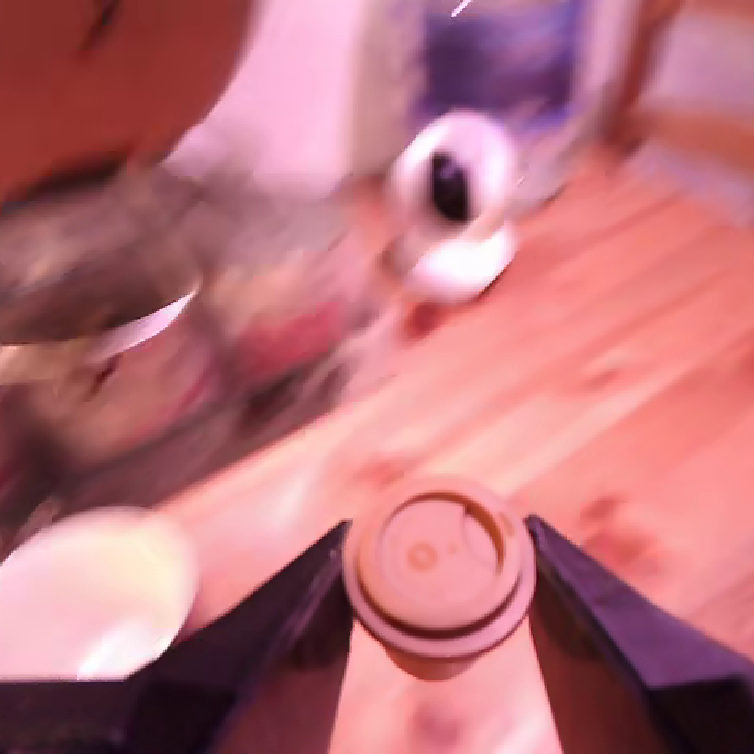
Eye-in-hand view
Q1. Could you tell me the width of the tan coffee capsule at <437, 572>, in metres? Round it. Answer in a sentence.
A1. The real-world width of the tan coffee capsule at <437, 572> is close to 0.03 m.

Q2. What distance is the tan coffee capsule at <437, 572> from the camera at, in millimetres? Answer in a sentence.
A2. From where the picture was taken, the tan coffee capsule at <437, 572> is about 106 mm away.

